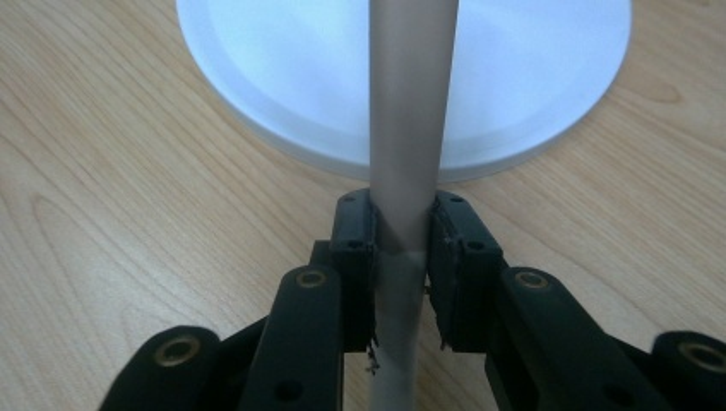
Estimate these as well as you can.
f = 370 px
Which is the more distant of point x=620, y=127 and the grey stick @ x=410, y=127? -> point x=620, y=127
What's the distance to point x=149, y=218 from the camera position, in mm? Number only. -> 142
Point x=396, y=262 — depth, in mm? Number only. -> 93
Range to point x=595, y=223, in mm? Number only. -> 146
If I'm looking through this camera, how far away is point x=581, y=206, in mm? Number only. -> 149
